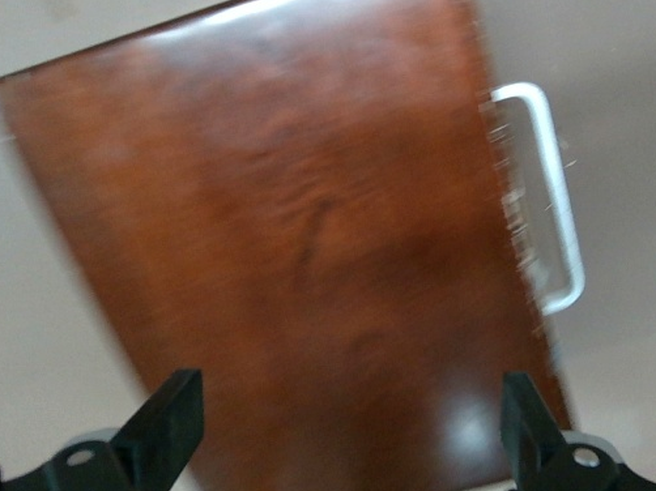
the box near (290, 225) forward offset from the fingertips along the approach axis (inches) = 5.0
horizontal and vertical gripper correction for the box near (290, 225) (inches) = left 1.7, up 1.3
